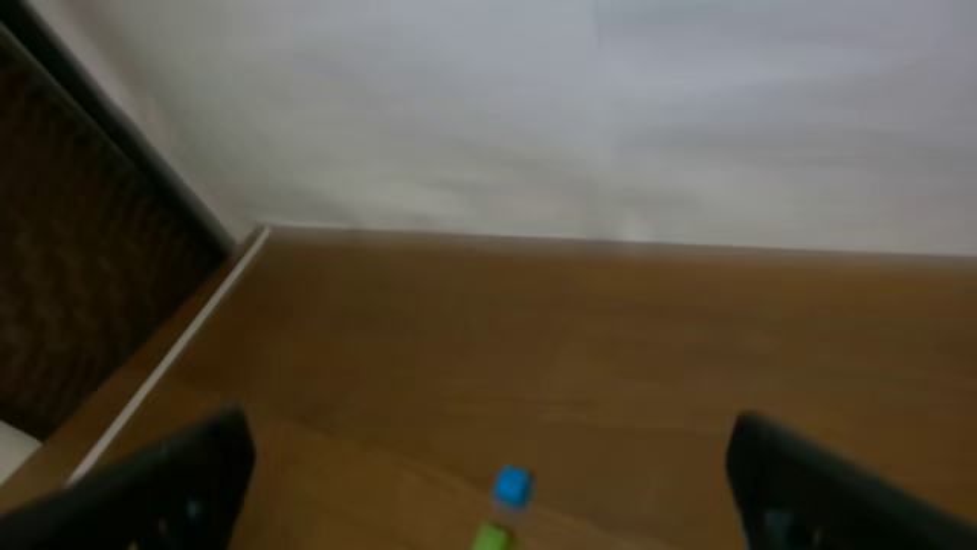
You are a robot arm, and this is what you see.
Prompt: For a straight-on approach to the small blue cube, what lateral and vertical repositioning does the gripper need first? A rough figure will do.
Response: Right: 1 inch; down: 13 inches.

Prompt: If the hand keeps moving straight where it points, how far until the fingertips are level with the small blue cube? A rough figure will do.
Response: Approximately 11 inches.

